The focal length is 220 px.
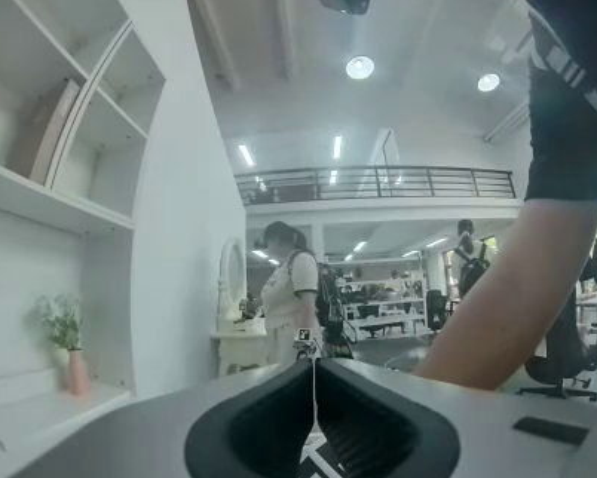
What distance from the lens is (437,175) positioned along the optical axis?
4.846 m

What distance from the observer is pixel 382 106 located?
187.07 inches

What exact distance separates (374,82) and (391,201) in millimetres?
2747

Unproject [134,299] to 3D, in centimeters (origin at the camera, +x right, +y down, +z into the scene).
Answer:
(-49.6, 17.5, 58.1)

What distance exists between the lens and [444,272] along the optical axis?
5517 mm

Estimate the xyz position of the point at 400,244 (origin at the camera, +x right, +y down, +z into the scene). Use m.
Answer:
(2.675, 0.119, 5.586)

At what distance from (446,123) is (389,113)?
164.5 cm

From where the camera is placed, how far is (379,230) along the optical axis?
5.013 m

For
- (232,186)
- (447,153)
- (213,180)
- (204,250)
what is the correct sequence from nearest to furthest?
(204,250), (213,180), (232,186), (447,153)

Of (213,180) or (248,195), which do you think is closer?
(213,180)

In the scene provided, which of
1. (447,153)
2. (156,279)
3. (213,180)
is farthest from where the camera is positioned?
(447,153)

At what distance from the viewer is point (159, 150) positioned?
93.6cm

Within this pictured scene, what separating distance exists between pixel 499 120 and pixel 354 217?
527.4 cm

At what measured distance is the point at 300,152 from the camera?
207.97 inches

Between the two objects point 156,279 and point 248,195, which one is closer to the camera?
point 156,279

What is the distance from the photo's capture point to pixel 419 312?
462.7cm

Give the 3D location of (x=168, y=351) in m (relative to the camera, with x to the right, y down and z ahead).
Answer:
(-0.610, 0.514, 0.897)

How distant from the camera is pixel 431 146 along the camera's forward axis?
200.41 inches

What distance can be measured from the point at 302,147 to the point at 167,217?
15.738 ft

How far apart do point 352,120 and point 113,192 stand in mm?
5410

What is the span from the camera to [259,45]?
384.4cm

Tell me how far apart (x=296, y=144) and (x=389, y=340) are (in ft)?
16.595

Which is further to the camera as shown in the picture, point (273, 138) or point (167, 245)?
point (273, 138)
